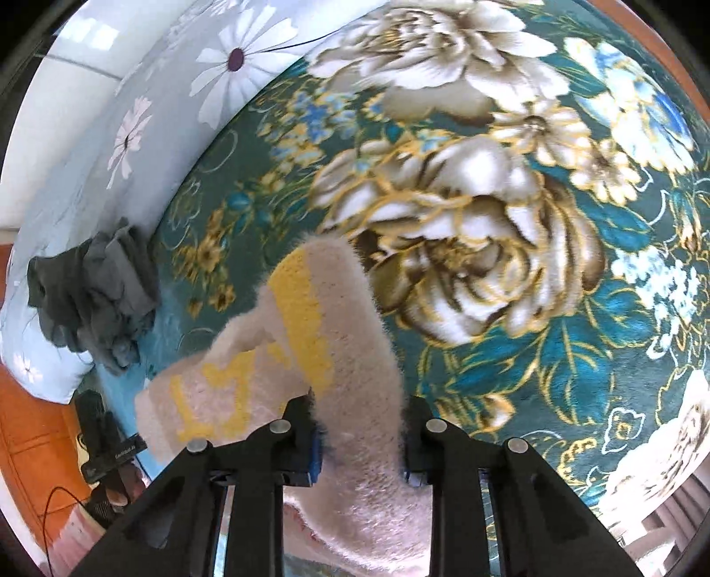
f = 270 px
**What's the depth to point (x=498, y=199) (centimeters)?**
18.5 cm

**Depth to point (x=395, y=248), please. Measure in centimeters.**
21.4 cm

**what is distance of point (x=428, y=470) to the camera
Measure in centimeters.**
6.4 cm

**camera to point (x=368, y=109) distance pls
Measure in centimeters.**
21.6 cm

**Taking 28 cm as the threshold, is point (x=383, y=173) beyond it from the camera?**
no

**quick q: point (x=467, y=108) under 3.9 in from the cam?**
no

